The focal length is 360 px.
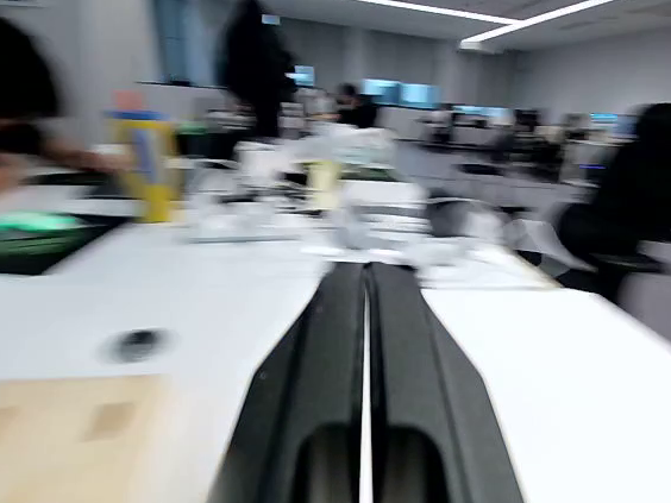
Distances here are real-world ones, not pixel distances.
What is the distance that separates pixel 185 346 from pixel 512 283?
0.487 metres

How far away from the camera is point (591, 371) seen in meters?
0.377

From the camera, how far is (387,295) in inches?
3.11

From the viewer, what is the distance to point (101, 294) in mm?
487

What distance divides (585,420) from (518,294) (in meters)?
0.251

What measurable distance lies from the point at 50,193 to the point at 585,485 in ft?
3.692

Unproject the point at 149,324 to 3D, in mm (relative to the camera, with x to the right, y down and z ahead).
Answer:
(-213, 84, 425)

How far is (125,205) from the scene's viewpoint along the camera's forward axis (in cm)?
85.0

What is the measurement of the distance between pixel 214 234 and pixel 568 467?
1.982ft

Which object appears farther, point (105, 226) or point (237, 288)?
point (105, 226)

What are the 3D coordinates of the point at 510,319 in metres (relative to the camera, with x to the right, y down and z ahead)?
(0.237, 0.092, 0.473)

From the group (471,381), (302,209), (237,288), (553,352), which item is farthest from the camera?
(302,209)

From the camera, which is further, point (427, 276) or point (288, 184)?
point (288, 184)

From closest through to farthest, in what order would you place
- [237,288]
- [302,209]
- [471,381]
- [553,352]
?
[471,381], [553,352], [237,288], [302,209]

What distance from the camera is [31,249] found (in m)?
0.602

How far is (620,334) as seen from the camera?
443mm

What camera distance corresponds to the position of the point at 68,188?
0.947 meters

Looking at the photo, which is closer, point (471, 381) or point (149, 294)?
point (471, 381)

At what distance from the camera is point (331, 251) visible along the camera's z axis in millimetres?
673

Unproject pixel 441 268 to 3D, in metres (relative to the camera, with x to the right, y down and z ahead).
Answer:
(0.187, 0.029, 0.621)

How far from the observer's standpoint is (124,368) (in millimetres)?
356

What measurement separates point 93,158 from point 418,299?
121.0cm

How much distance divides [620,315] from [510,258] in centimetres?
21.2
